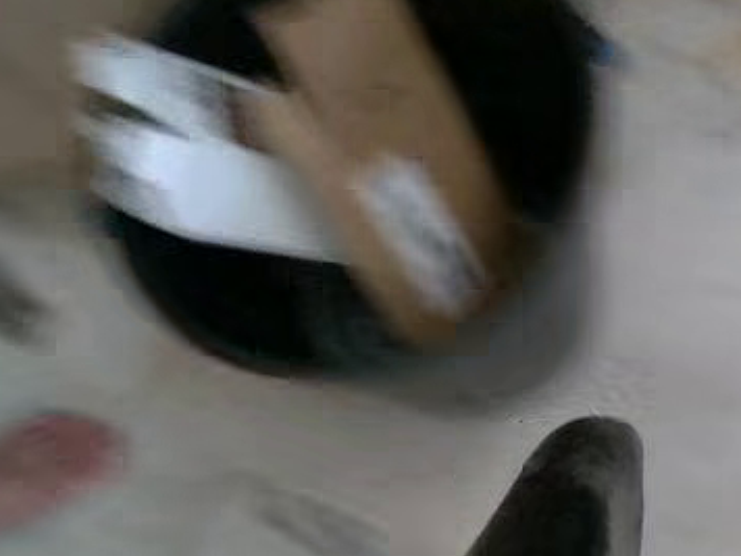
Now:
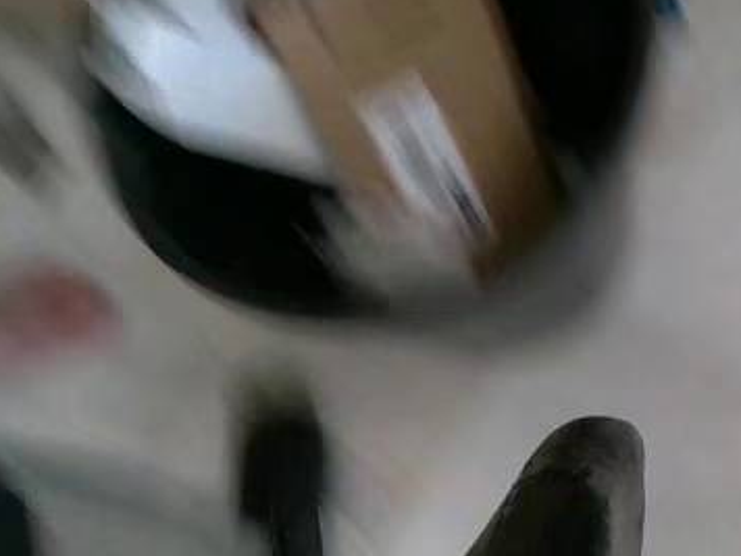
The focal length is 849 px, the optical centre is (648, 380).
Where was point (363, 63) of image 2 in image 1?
[346, 141]
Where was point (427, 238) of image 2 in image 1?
[425, 293]
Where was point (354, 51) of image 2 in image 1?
[337, 131]
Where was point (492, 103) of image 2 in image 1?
[461, 163]
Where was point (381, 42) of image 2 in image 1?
[359, 121]
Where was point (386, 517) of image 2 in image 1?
out of view
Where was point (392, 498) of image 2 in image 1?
out of view
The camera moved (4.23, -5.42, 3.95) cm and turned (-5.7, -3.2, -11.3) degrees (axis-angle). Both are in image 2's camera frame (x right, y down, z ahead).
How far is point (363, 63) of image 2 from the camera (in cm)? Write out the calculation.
In image 1: (346, 141)
Lens distortion: small
Corrected for the turn = (346, 141) rotated by (5.7, 3.2, 11.3) degrees = (450, 0)
Parallax in x = 450 - 363 = 87 px
Pixels from centre = 450 - 648 = -198 px
Depth = (focal length * move right - pixels from centre * move ahead) / parallax = (849 * 4.23 - (-198) * 3.95) / 87 = (3591.27 - (-782.1)) / 87 = 4373.37 / 87 = 50.3 cm
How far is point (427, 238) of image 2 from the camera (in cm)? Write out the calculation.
In image 1: (425, 293)
Lens distortion: small
Corrected for the turn = (425, 293) rotated by (5.7, 3.2, 11.3) degrees = (501, 171)
Parallax in x = 501 - 427 = 74 px
Pixels from centre = 501 - 648 = -147 px
Depth = (focal length * move right - pixels from centre * move ahead) / parallax = (849 * 4.23 - (-147) * 3.95) / 74 = (3591.27 - (-580.65)) / 74 = 4171.92 / 74 = 56.4 cm
